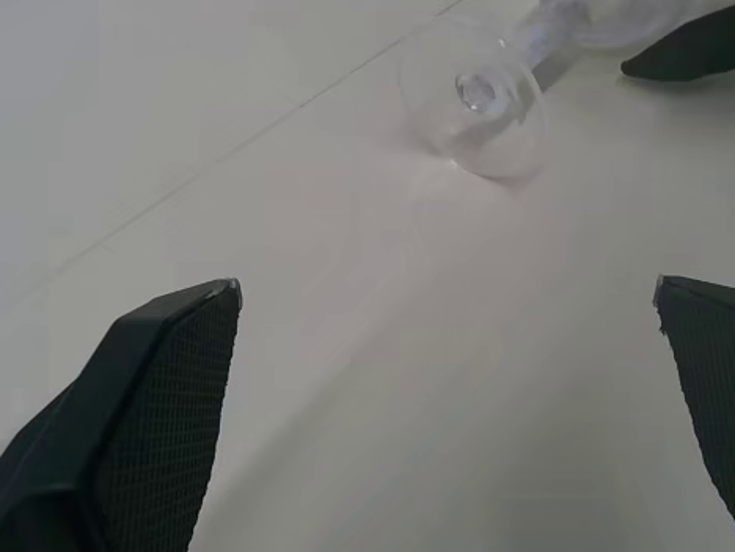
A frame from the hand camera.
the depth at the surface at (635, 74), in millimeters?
262
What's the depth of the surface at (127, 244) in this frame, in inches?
10.0
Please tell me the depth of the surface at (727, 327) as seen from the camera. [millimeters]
79
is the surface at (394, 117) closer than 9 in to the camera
no
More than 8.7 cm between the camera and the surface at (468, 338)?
yes
